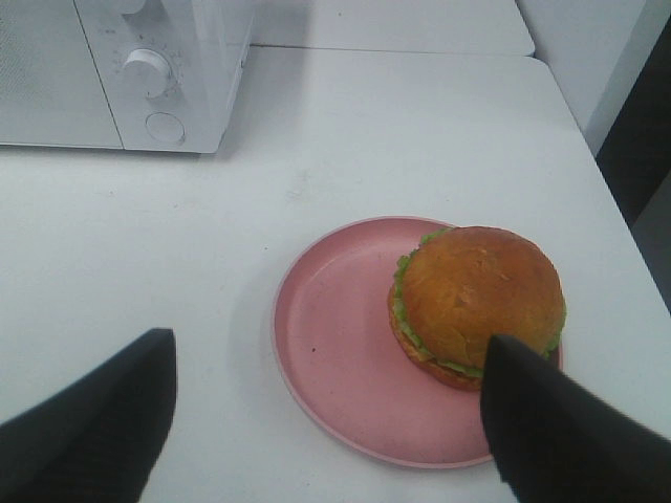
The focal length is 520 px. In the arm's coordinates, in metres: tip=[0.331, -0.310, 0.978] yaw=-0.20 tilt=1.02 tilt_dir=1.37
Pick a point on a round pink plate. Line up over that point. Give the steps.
Round pink plate: at (348, 372)
Spot straight below the gripper: below the picture
Offset right in the picture ≈ 0.015 m
Offset up in the picture ≈ 0.097 m
Picture right, in the arm's axes = (cos(yaw), sin(yaw)) = (cos(-0.20), sin(-0.20)) = (0.980, -0.199)
Picture up, in the arm's axes = (-sin(yaw), cos(yaw)) = (0.199, 0.980)
Move = offset right · picture right + offset up · picture up = 0.015 · (0.980, -0.199) + 0.097 · (0.199, 0.980) = (0.034, 0.092) m
New position = tip + move = (0.331, -0.310) + (0.034, 0.092) = (0.365, -0.218) m
Distance to move = √(0.034² + 0.092²) = 0.098 m
Already lined up (within 0.02 m)? 0.098 ≥ 0.02, so no
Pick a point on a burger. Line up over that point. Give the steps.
Burger: at (474, 283)
Spot straight below the gripper: below the picture
Offset right in the picture ≈ 0.087 m
Offset up in the picture ≈ 0.116 m
Picture right, in the arm's axes = (cos(yaw), sin(yaw)) = (cos(-0.20), sin(-0.20)) = (0.980, -0.199)
Picture up, in the arm's axes = (-sin(yaw), cos(yaw)) = (0.199, 0.980)
Move = offset right · picture right + offset up · picture up = 0.087 · (0.980, -0.199) + 0.116 · (0.199, 0.980) = (0.108, 0.096) m
New position = tip + move = (0.331, -0.310) + (0.108, 0.096) = (0.439, -0.214) m
Distance to move = √(0.108² + 0.096²) = 0.144 m
Already lined up (within 0.02 m)? 0.144 ≥ 0.02, so no
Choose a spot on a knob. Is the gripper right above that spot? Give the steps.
Knob: at (148, 73)
Spot straight below the gripper: below the picture
Offset right in the picture ≈ -0.149 m
Offset up in the picture ≈ 0.327 m
Picture right, in the arm's axes = (cos(yaw), sin(yaw)) = (cos(-0.20), sin(-0.20)) = (0.980, -0.199)
Picture up, in the arm's axes = (-sin(yaw), cos(yaw)) = (0.199, 0.980)
Move = offset right · picture right + offset up · picture up = -0.149 · (0.980, -0.199) + 0.327 · (0.199, 0.980) = (-0.081, 0.350) m
New position = tip + move = (0.331, -0.310) + (-0.081, 0.350) = (0.250, 0.040) m
Distance to move = √((-0.081)² + 0.350²) = 0.359 m
Lined up (within 0.02 m)? 0.359 ≥ 0.02, so no
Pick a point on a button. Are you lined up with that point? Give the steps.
Button: at (164, 126)
Spot straight below the gripper: below the picture
Offset right in the picture ≈ -0.153 m
Offset up in the picture ≈ 0.336 m
Picture right, in the arm's axes = (cos(yaw), sin(yaw)) = (cos(-0.20), sin(-0.20)) = (0.980, -0.199)
Picture up, in the arm's axes = (-sin(yaw), cos(yaw)) = (0.199, 0.980)
Move = offset right · picture right + offset up · picture up = -0.153 · (0.980, -0.199) + 0.336 · (0.199, 0.980) = (-0.083, 0.360) m
New position = tip + move = (0.331, -0.310) + (-0.083, 0.360) = (0.248, 0.050) m
Distance to move = √((-0.083)² + 0.360²) = 0.369 m
Lined up (within 0.02 m)? 0.369 ≥ 0.02, so no
